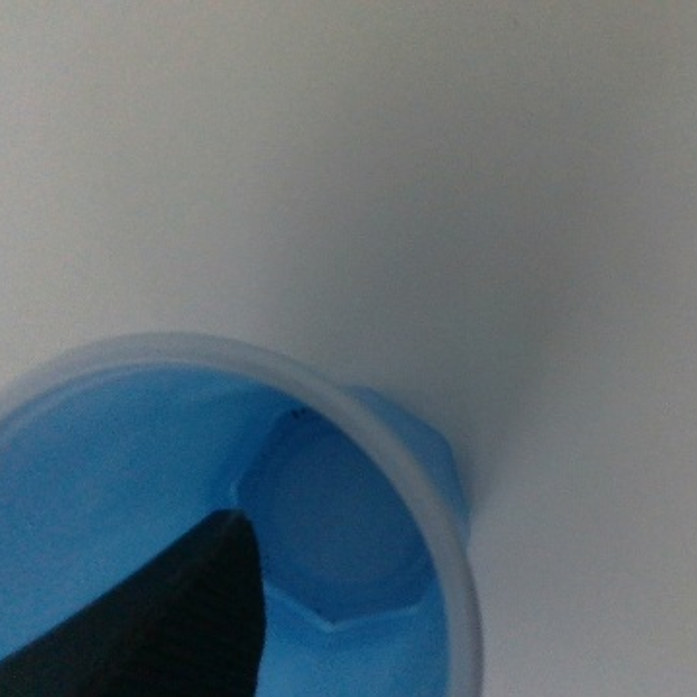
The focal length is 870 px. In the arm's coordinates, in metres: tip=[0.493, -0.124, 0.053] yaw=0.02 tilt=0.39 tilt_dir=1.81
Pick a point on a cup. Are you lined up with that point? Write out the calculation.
Cup: pixel (88, 483)
Going straight down, the gripper lands at: (529, 524)
Offset right in the picture ≈ -0.061 m
Offset up in the picture ≈ 0.013 m
Picture right, in the arm's axes = (cos(yaw), sin(yaw)) = (cos(0.02), sin(0.02)) = (1.000, 0.020)
Picture up, in the arm's axes = (-sin(yaw), cos(yaw)) = (-0.020, 1.000)
Move = offset right × picture right + offset up × picture up = -0.061 × (1.000, 0.020) + 0.013 × (-0.020, 1.000) = (-0.061, 0.012) m
Goal = tip + move = (0.493, -0.124) + (-0.061, 0.012) = (0.432, -0.112) m
Distance to move = √((-0.061)² + 0.012²) = 0.062 m
Lined up (within 0.02 m)? 0.062 ≥ 0.02, so no
